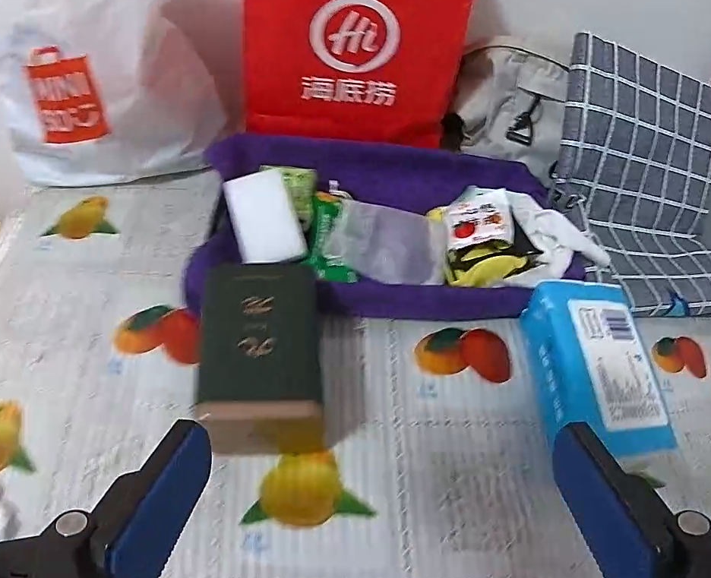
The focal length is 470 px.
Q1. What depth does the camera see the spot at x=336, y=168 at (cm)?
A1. 50.0 centimetres

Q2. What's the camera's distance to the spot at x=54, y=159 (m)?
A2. 0.418 metres

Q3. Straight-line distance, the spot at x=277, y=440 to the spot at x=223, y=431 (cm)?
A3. 3.6 centimetres

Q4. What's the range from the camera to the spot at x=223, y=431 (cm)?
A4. 26.7 centimetres

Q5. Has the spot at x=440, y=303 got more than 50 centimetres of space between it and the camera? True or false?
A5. false

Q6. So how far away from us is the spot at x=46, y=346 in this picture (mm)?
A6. 328 millimetres

